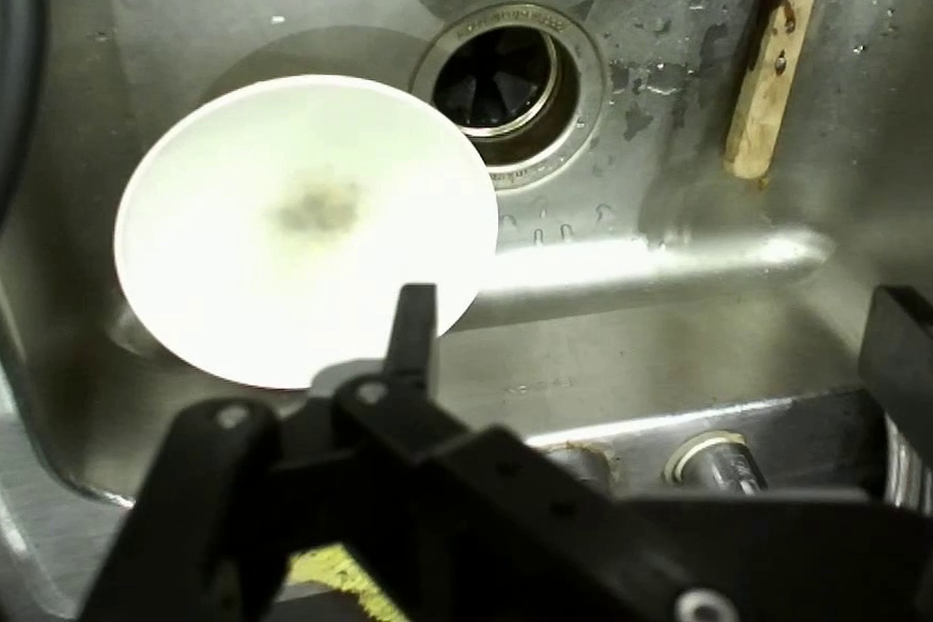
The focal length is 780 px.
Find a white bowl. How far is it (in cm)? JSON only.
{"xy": [310, 201], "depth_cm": 40.1}
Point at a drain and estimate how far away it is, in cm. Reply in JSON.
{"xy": [509, 70], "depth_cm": 45.8}
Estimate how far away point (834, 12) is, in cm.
45.8
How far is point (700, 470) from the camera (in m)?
0.447
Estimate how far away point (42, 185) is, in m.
0.343
